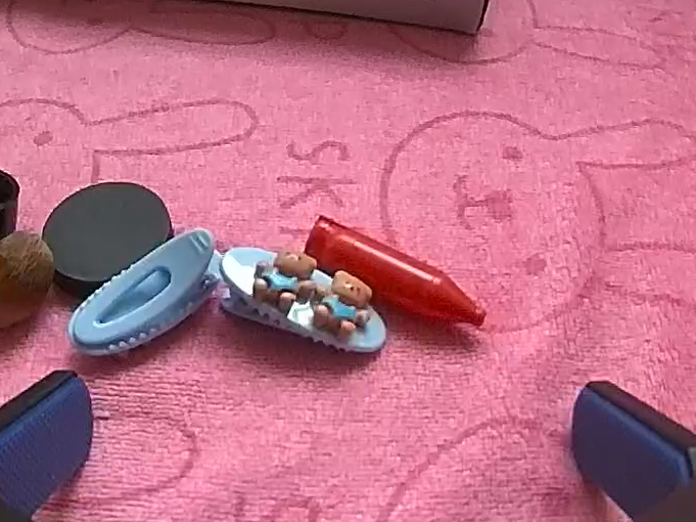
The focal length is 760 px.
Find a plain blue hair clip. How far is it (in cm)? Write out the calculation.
Position in the image: (144, 306)
Edges: (75, 349), (216, 253)
Size in pixels = sqrt((216 - 75)^2 + (349 - 253)^2) = 171 px
Physical size ≈ 3.8 cm
Distance = focal length * physical size / size in pixels = 760 * 3.8 / 171 = 16.9 cm
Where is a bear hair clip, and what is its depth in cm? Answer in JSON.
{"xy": [305, 298], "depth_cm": 16.7}
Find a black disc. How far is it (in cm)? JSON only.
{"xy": [108, 224], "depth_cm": 18.4}
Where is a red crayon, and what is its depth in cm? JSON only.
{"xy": [395, 270], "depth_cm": 17.2}
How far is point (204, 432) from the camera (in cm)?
15.3
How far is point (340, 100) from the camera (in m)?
0.232
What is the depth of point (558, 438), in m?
0.154
